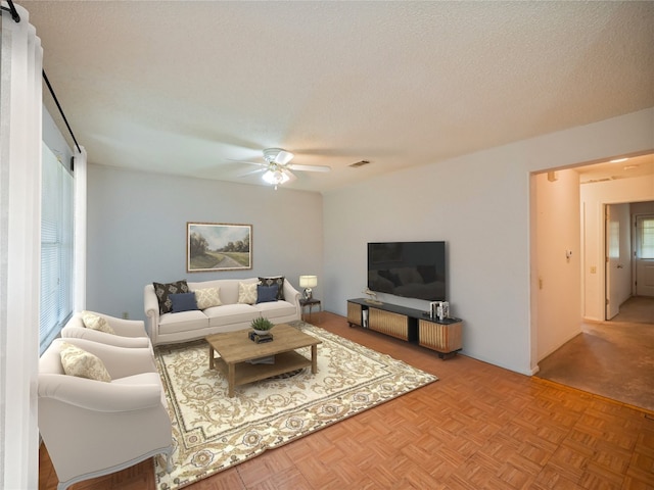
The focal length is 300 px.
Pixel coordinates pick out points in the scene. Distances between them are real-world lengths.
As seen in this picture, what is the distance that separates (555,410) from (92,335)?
4077 mm

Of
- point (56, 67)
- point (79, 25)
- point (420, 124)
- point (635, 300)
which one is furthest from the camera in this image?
point (635, 300)

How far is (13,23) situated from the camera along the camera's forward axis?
135 centimetres

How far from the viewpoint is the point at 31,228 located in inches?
57.6

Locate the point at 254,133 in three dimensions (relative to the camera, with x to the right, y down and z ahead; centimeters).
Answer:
(-75, -117, 311)

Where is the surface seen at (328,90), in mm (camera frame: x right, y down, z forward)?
(12, -1178, 2271)

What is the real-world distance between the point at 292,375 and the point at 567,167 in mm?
3686

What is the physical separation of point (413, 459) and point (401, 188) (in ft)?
12.2

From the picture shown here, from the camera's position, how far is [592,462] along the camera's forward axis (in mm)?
1996

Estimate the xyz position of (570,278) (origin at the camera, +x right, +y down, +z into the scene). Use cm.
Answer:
(367, 50, 450)

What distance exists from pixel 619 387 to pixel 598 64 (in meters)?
3.06

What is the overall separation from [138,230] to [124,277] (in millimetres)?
765

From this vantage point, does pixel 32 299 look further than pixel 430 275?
No

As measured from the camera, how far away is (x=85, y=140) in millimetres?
3385

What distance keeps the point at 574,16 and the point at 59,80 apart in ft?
10.7

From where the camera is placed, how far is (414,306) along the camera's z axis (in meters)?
4.63

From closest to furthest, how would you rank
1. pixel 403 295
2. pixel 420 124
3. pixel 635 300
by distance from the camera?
pixel 420 124
pixel 403 295
pixel 635 300

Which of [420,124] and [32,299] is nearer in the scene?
[32,299]

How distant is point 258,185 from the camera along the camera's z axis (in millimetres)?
5793

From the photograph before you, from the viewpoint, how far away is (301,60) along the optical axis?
74.9 inches

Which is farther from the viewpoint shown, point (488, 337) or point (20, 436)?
point (488, 337)

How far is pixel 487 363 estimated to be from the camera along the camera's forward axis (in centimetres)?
367

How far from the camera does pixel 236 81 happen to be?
214 centimetres
